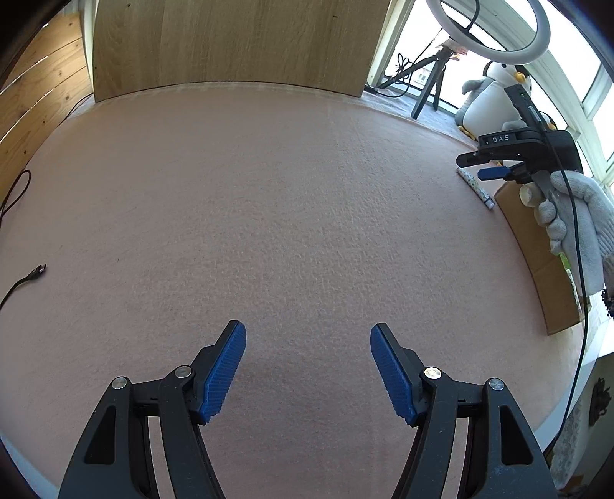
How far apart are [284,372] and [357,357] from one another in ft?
0.16

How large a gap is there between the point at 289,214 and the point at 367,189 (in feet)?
0.29

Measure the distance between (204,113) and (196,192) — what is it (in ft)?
0.51

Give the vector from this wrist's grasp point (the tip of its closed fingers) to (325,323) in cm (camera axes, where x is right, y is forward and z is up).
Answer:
(1.2, 2.3, -0.6)

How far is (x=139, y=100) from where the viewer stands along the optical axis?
0.25 meters

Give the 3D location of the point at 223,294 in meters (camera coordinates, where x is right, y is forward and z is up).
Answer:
(-0.056, 0.149, -0.022)

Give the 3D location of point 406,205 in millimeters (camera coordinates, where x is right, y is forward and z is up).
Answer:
(103, 228, 60)

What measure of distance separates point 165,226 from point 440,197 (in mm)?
297

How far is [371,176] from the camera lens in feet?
0.78

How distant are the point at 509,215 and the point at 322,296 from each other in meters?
0.35

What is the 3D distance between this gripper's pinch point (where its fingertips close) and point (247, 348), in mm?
42

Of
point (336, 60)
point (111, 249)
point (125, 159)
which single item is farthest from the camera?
point (336, 60)

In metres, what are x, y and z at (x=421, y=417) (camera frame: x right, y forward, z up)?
(0.037, 0.058, -0.050)

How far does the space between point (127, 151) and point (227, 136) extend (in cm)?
12.5

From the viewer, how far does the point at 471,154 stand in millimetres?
227

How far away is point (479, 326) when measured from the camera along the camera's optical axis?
0.581 feet

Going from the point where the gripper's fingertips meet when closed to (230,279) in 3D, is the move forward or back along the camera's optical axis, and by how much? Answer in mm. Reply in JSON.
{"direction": "forward", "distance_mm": 24}

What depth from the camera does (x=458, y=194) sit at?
26.9 cm

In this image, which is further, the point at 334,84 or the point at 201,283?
the point at 334,84

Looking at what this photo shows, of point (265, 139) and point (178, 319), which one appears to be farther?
point (265, 139)

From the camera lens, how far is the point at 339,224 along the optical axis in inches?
7.69

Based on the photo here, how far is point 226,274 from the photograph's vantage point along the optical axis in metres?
0.16

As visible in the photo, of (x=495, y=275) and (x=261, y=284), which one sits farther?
(x=495, y=275)

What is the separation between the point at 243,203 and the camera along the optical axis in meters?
0.19

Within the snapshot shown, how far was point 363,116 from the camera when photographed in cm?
31.4

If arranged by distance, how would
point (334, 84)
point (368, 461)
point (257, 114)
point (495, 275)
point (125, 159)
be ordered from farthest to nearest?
point (334, 84)
point (257, 114)
point (495, 275)
point (125, 159)
point (368, 461)

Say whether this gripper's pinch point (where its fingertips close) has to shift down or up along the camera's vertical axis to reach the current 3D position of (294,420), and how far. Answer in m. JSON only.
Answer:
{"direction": "down", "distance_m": 0.061}
